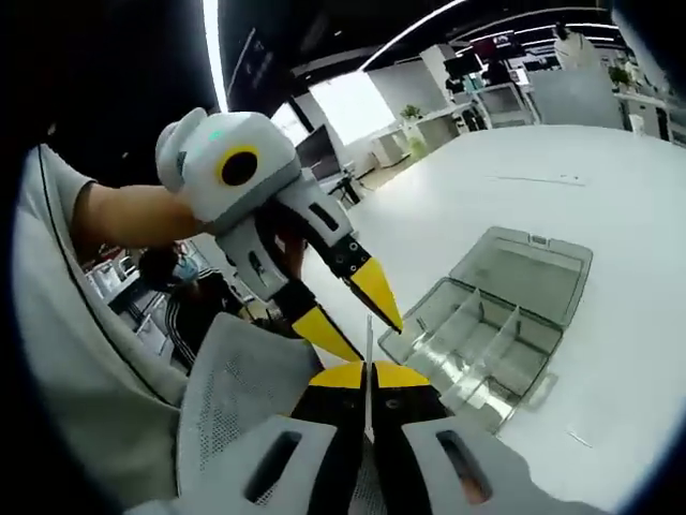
Camera distance of the surface at column 248, row 137, in centimetres? Use a full sentence. -> Measured from the camera, the surface at column 248, row 137 is 9.6 cm away.
Tell me how far into the scene the surface at column 468, row 397 sits, measured from the camera. Report lengths in centimetres. Use a full sentence. -> From the viewpoint of this photo, the surface at column 468, row 397 is 17.6 cm away.
I want to know how far the surface at column 243, row 266 is from the camera. Report lengths in centimetres. Use a full sentence. -> The distance from the camera to the surface at column 243, row 266 comes out to 13.6 cm.
Estimate the real-world distance between the surface at column 243, row 266 and the surface at column 248, row 137. Report lengths in centimetres. Use a full sentence. -> The distance from the surface at column 243, row 266 to the surface at column 248, row 137 is 8.2 cm.
If I'm looking through this camera, how far away is the surface at column 318, row 112, in centimetres? Use a full sentence. -> The surface at column 318, row 112 sits 392.5 cm from the camera.
The surface at column 406, row 317 from the surface at column 432, row 269, distance, in centimetres? Use a full sentence. -> The surface at column 406, row 317 and the surface at column 432, row 269 sit about 13.6 cm from each other.
